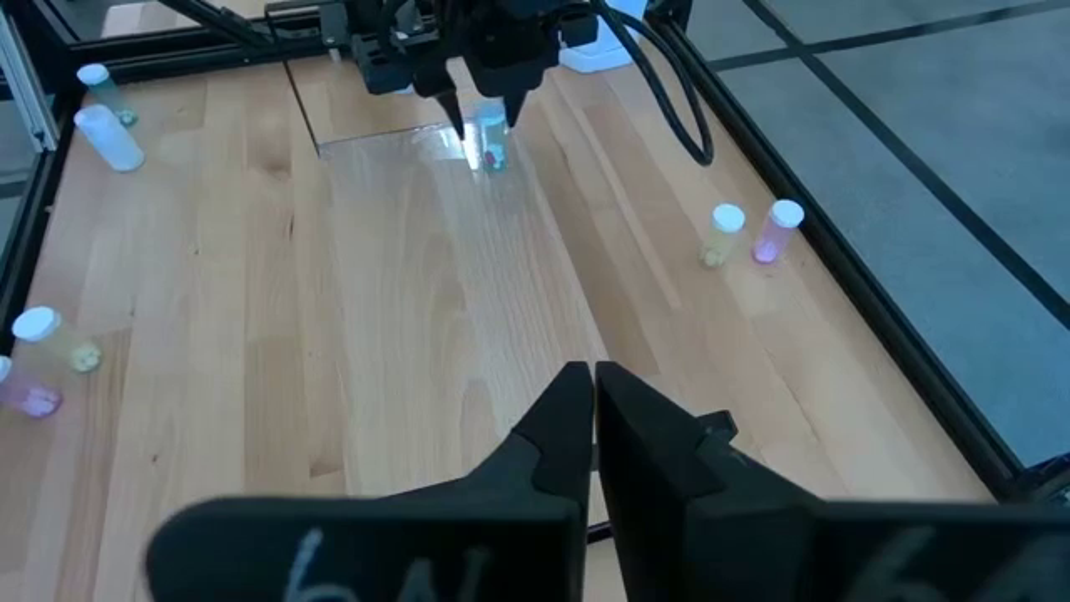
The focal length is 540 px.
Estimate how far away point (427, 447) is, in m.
0.364
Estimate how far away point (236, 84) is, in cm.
66.2
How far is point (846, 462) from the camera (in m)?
0.405
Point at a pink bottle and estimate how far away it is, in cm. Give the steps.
Location: (786, 214)
Opposite edges: (761, 263), (793, 200)
Size in pixels = √((793 − 761)² + (263 − 200)²) = 71 px
True size ≈ 6.4 cm
Depth = focal length × true size / size in pixels = 540 × 6.4 / 71 = 48.7 cm
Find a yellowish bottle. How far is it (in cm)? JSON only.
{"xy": [726, 218], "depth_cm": 46.3}
